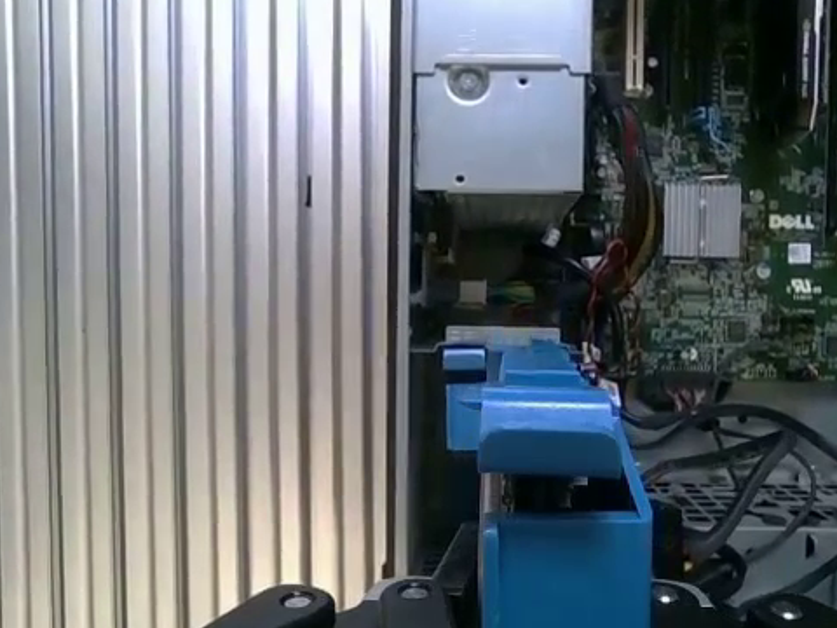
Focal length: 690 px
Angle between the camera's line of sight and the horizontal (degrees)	85°
